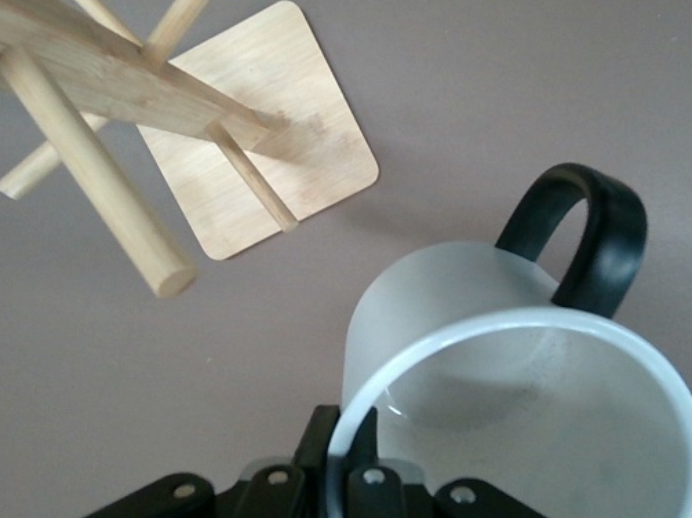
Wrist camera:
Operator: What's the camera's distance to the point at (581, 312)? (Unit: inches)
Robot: 4.6in
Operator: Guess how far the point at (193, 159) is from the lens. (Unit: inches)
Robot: 17.5in
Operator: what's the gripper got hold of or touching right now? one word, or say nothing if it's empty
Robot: mug
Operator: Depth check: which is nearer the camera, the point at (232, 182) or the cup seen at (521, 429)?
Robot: the cup seen at (521, 429)
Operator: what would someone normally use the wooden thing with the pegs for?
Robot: it's normally used for hanging mugs or cups.
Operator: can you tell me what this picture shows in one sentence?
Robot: a black gripper has its fingers on the rim of a white mug with a black handle, with a wooden peg stand nearby on a plain grey-brown surface.
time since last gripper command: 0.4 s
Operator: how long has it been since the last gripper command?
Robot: 0.4 seconds
